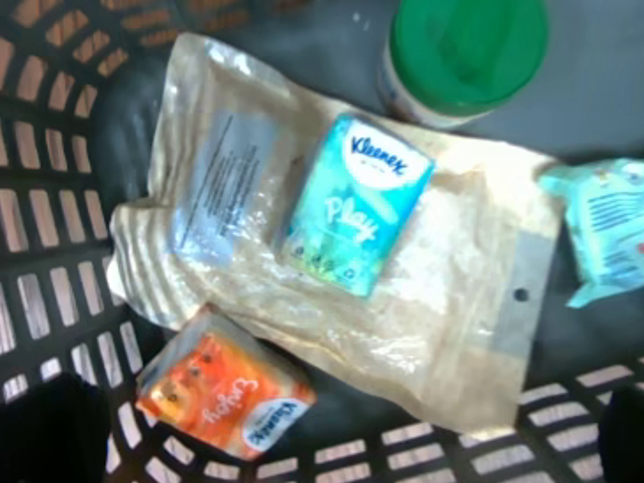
A gripper closing on the small teal foil-wrapped packet seen at (x=371, y=171) needs an opening of about 49 millimeters.
In real life, the small teal foil-wrapped packet seen at (x=371, y=171) is about 74 millimeters long.
Relative to the camera, the green-lidded jar sits at a depth of 239 millimeters.
The small teal foil-wrapped packet seen at (x=371, y=171) has a depth from the camera of 261 millimeters.
